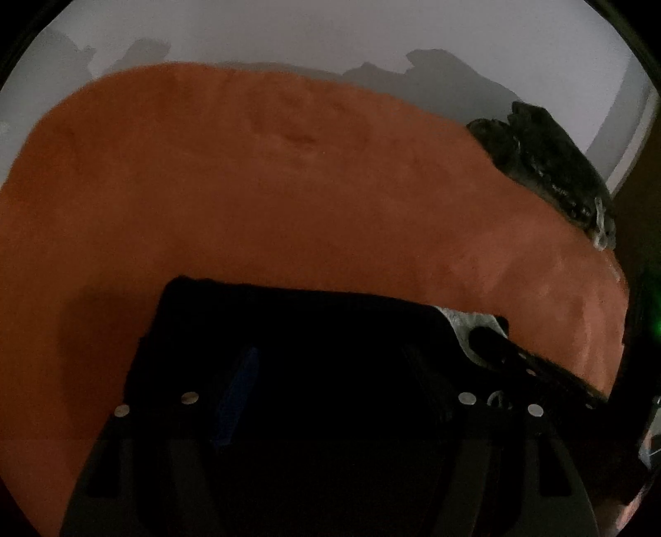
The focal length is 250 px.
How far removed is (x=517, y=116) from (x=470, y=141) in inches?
7.84

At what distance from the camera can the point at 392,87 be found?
0.58 metres

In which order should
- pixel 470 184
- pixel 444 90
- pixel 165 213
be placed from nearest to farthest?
pixel 165 213
pixel 470 184
pixel 444 90

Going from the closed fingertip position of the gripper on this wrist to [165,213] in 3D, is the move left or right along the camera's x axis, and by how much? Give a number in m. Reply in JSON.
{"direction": "left", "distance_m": 0.133}

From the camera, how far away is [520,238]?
0.26 metres

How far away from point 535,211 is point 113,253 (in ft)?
1.82

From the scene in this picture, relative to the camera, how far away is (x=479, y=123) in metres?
0.45

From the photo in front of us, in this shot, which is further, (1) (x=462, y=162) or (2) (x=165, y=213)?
(1) (x=462, y=162)

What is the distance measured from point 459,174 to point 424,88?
513mm

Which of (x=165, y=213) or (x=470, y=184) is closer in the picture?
(x=165, y=213)

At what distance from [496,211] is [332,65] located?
63.1cm

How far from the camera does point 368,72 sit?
1.820 ft

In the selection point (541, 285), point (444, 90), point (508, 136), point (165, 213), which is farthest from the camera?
point (444, 90)

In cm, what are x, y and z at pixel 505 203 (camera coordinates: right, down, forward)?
(25.4, -10.9, 29.6)

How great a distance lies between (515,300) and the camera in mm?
203

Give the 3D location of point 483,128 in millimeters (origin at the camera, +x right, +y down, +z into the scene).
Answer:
(354, -348, 434)

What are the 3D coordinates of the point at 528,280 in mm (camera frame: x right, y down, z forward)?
(220, 2, 222)

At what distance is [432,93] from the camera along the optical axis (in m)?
0.58

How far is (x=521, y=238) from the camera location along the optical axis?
10.19 inches

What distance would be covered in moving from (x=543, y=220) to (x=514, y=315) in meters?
0.26

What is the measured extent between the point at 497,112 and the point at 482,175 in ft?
1.77

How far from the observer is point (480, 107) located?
56.9 centimetres

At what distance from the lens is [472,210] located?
10.19 inches

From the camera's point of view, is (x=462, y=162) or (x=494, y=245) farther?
(x=462, y=162)

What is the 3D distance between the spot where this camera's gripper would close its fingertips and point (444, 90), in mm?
818

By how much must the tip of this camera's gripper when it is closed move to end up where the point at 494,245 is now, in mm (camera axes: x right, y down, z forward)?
(178, -71, 104)
